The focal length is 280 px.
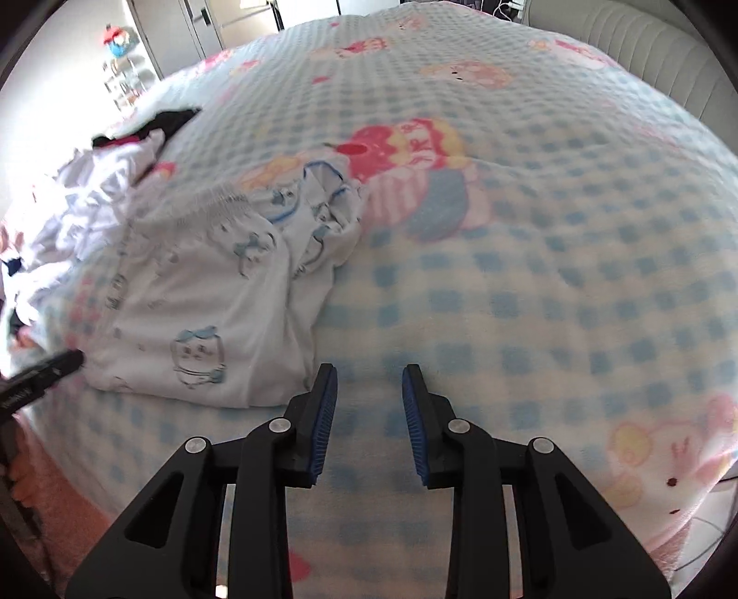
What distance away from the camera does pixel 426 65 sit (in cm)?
37.3

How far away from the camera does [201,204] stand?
0.181 meters

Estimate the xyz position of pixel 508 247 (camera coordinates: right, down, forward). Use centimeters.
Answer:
(8.9, -3.4, 16.3)

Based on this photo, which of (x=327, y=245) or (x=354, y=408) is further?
(x=327, y=245)

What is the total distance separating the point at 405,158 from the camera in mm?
236

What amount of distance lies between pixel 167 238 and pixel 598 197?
0.347 meters

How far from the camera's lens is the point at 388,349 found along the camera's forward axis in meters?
0.142

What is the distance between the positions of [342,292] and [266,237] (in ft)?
0.203

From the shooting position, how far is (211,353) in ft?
0.470

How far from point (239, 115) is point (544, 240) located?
1.501 feet

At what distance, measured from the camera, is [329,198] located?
0.179 m

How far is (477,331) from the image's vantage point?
0.136 m

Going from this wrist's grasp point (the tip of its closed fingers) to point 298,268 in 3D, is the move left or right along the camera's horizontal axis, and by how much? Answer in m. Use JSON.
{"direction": "left", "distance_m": 0.040}

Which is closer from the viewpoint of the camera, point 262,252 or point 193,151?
point 262,252

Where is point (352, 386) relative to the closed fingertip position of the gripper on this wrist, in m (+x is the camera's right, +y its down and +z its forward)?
(-0.009, 0.006, 0.008)

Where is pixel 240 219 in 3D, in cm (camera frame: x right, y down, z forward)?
(-9.0, -5.8, 18.1)

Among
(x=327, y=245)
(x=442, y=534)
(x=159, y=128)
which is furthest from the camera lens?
(x=159, y=128)

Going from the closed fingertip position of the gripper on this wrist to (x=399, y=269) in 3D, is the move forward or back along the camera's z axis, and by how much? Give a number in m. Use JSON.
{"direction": "forward", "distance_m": 0.038}

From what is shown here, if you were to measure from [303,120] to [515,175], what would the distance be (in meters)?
0.260

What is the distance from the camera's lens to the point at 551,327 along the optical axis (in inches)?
5.19

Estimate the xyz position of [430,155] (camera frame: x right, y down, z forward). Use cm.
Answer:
(5.8, -13.4, 23.3)

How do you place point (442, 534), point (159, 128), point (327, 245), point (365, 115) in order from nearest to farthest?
1. point (442, 534)
2. point (327, 245)
3. point (365, 115)
4. point (159, 128)

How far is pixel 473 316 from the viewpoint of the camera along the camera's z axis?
0.141 meters

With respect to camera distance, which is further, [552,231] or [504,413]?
[552,231]

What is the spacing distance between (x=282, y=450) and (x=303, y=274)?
0.109m

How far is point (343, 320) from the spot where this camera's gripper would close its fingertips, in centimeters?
4.0

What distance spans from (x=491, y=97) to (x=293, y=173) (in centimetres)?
28.4
